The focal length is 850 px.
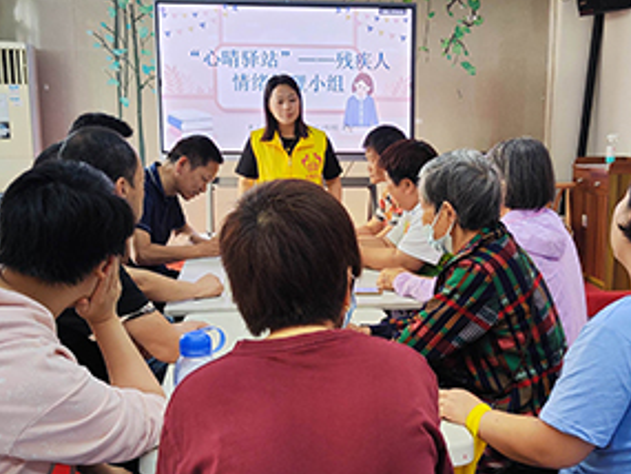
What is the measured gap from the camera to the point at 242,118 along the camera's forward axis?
261 inches

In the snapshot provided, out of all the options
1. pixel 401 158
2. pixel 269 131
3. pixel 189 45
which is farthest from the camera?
pixel 189 45

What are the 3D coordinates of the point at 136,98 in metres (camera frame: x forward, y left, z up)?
(7.00, 1.41, 1.09)

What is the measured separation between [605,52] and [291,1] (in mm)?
2537

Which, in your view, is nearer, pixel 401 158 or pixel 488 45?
pixel 401 158

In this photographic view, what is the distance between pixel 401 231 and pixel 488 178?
142 centimetres

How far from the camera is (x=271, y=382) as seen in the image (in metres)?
0.92

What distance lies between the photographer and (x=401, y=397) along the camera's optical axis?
0.93 m

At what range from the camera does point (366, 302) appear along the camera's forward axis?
255 centimetres

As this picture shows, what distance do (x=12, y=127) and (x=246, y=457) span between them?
6.18 m

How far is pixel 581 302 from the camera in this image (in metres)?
2.30

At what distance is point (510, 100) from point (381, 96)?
4.10 ft

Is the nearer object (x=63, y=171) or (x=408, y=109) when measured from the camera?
(x=63, y=171)

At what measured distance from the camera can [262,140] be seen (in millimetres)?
4385

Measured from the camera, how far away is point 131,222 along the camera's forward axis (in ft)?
4.80

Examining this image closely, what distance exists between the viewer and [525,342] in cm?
177

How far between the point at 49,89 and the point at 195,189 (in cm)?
408

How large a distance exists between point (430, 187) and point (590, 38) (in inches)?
223

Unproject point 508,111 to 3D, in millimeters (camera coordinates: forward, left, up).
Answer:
(7237, -1648, 1057)

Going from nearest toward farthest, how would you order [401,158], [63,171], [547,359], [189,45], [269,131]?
[63,171] < [547,359] < [401,158] < [269,131] < [189,45]

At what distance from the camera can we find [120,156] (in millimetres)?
2240

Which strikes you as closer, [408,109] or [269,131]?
[269,131]

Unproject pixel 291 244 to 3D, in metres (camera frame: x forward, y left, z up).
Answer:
(1.00, 0.03, -0.01)
